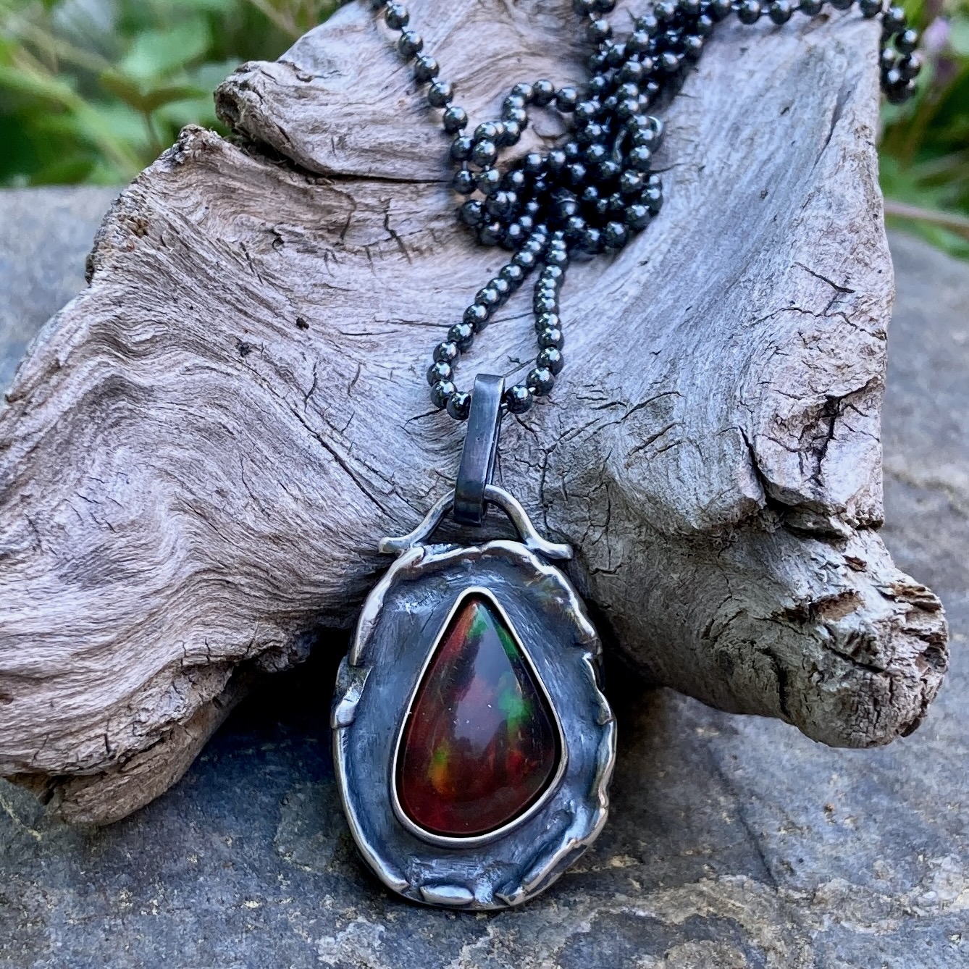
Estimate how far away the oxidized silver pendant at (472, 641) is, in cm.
10.4
